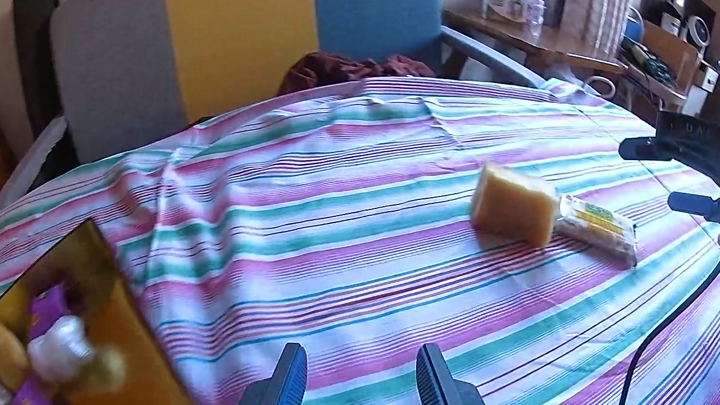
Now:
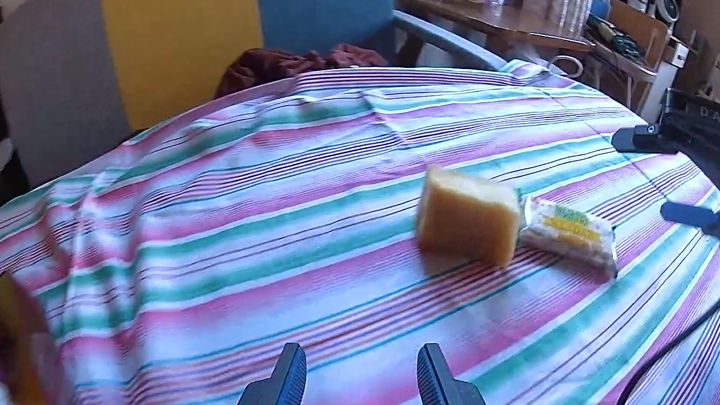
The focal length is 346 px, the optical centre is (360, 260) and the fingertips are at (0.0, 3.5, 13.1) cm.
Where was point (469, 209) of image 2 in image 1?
[518, 198]
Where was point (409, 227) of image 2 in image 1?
[466, 211]
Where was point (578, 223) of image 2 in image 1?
[604, 219]
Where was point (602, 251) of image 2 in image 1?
[624, 242]
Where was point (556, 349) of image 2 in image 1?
[585, 316]
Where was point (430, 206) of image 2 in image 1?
[485, 193]
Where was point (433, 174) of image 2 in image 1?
[489, 168]
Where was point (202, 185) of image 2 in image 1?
[284, 164]
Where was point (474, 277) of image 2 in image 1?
[519, 253]
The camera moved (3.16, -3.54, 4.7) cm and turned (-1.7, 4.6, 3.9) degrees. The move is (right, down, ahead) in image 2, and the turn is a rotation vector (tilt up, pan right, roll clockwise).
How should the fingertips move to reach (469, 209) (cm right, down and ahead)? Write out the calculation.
Same point in image 1: (518, 198)
Lens distortion: too large to triangulate
Depth ≈ 22.7 cm
Right of the camera ≈ 7.4 cm
Down from the camera ≈ -3.4 cm
Offset = (right, down, depth) − fingertips = (7.4, -3.4, 22.7) − (0.0, 3.5, 13.1) = (7.4, -6.9, 9.6) cm
Between the fingers? no
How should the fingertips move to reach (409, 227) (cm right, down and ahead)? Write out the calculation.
Same point in image 1: (466, 211)
Lens distortion: too large to triangulate
Depth ≈ 27.3 cm
Right of the camera = (x − centre x) × depth / focal length = (409 − 360) × 27.3 / 346 = 3.9 cm
Down from the camera = (y − centre y) × depth / focal length = (227 − 260) × 27.3 / 346 = -2.6 cm
Offset = (right, down, depth) − fingertips = (3.9, -2.6, 27.3) − (0.0, 3.5, 13.1) = (3.9, -6.1, 14.2) cm
Between the fingers? no
